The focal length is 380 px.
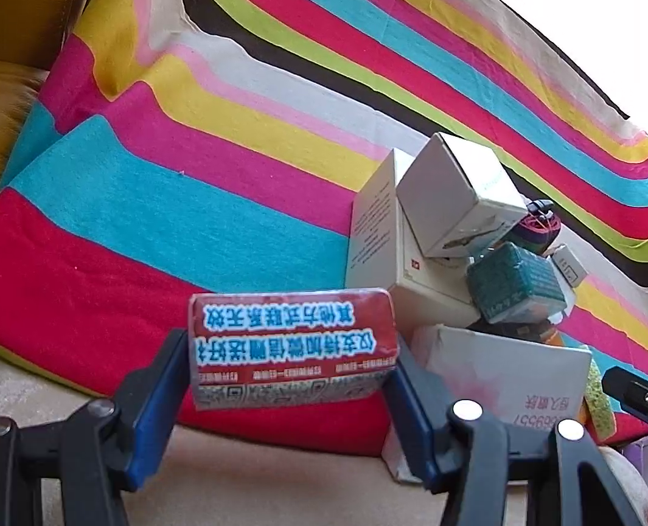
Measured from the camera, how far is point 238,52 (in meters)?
0.29

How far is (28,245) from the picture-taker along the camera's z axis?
13.3cm

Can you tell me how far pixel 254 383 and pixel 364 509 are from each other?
0.10m

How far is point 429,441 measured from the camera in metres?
0.07

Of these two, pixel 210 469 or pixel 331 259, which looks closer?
pixel 210 469

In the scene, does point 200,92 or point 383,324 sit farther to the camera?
point 200,92

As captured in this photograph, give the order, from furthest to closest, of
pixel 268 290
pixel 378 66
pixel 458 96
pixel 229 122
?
1. pixel 458 96
2. pixel 378 66
3. pixel 229 122
4. pixel 268 290

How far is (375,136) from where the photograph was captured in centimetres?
30.3

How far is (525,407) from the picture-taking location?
0.445 ft

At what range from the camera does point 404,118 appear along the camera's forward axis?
13.73 inches

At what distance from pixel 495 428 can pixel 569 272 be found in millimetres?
214

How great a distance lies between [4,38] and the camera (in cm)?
15.6

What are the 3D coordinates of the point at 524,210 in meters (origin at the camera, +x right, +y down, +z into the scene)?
(0.092, -0.022, 0.152)

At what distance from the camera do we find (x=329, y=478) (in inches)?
5.64

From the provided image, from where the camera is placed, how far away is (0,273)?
4.75 inches

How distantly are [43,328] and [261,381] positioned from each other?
109mm

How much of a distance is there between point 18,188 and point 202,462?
0.15 m

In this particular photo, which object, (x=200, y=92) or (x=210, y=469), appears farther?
(x=200, y=92)

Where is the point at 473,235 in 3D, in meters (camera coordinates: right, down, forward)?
(0.066, -0.011, 0.156)

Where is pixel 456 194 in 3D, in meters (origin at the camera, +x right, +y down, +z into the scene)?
(0.055, -0.027, 0.145)

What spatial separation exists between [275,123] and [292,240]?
102 mm

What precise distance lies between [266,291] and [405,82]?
0.34 metres

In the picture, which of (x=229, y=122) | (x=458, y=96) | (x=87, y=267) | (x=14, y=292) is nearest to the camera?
(x=14, y=292)
